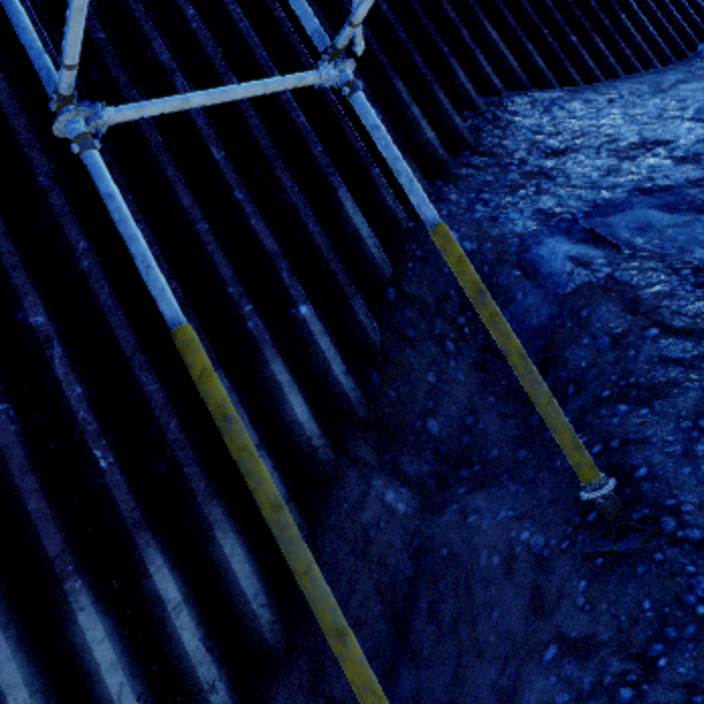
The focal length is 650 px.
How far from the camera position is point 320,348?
211 inches

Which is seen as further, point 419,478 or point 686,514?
point 419,478

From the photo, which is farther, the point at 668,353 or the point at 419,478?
the point at 419,478

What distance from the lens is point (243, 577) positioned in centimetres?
444

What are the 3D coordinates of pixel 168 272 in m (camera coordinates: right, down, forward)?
(-1.45, -0.63, 4.92)

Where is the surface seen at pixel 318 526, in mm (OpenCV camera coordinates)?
(-268, 1268, 4808)

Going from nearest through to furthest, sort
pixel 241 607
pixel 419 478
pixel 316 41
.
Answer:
pixel 316 41
pixel 241 607
pixel 419 478

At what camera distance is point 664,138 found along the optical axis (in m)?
6.29

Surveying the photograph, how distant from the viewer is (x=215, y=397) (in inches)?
94.8

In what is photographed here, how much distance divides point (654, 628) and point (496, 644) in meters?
0.93

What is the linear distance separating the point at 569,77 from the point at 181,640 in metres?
8.10

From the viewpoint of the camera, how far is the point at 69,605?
12.7 feet

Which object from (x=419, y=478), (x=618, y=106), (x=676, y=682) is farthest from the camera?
(x=618, y=106)

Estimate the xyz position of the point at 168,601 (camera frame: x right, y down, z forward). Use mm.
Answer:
(-1195, 1601, 4154)

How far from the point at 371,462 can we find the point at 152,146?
3150 millimetres

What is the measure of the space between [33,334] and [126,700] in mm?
2399

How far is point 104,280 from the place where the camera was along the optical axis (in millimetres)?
4640

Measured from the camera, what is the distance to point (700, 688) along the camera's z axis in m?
2.43

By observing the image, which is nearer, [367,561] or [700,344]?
[700,344]

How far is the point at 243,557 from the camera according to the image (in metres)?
4.49

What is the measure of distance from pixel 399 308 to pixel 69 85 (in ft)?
12.3

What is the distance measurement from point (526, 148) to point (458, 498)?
4.03m

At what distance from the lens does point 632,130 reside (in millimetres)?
6570
